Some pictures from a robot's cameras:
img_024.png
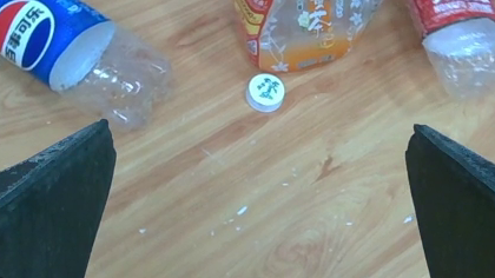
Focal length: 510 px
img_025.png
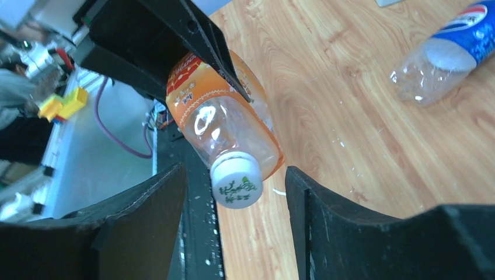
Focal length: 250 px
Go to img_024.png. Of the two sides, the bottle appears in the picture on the left.
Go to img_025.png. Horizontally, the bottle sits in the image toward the right.
